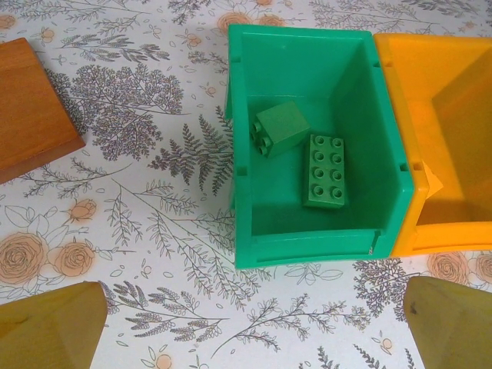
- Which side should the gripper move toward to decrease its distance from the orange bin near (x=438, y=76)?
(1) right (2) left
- 1
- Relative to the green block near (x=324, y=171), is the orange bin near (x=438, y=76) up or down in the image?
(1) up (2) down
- 1
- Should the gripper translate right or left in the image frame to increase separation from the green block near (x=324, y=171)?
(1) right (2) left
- 2
